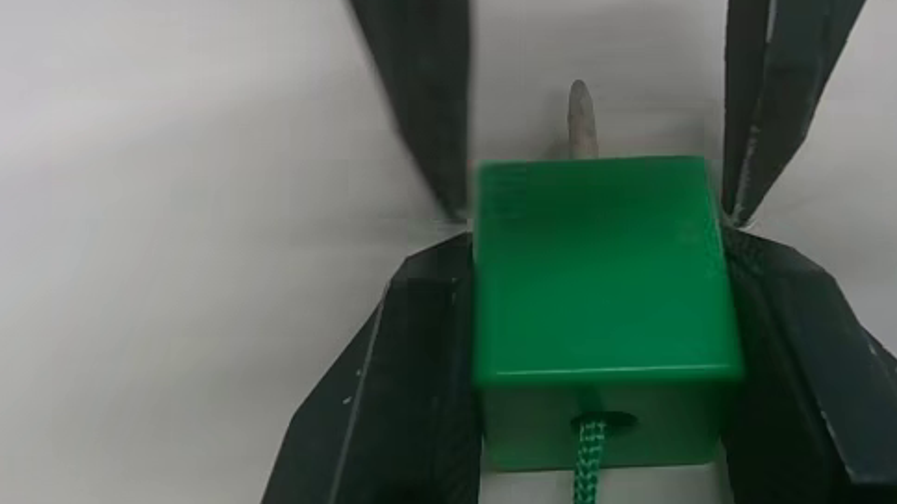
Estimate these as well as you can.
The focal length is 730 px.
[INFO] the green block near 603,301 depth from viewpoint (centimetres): 7.5
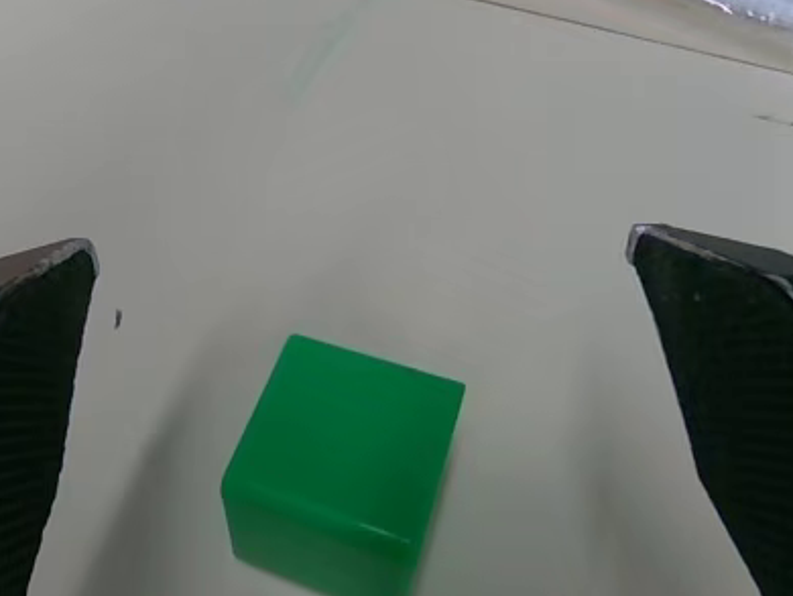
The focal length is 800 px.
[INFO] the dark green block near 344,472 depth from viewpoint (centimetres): 10.9
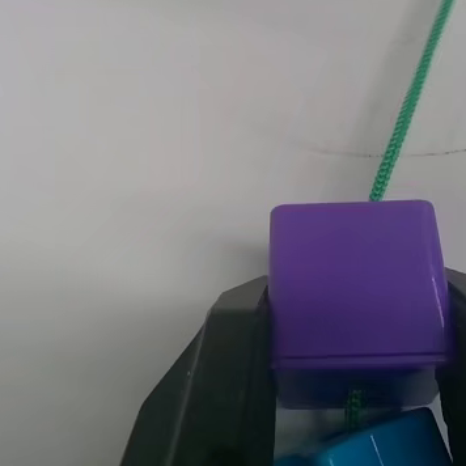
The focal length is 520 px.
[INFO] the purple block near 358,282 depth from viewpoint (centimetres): 8.0
